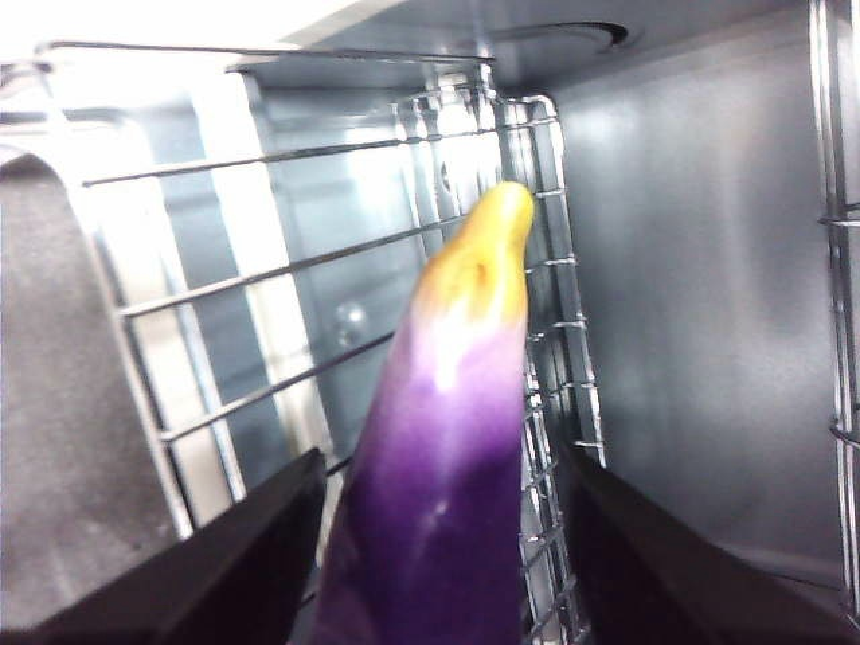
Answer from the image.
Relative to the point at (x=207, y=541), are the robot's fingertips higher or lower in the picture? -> higher
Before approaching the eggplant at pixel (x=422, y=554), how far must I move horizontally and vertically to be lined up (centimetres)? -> 0.4 centimetres to the left and 0.6 centimetres down
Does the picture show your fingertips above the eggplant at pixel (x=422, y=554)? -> yes
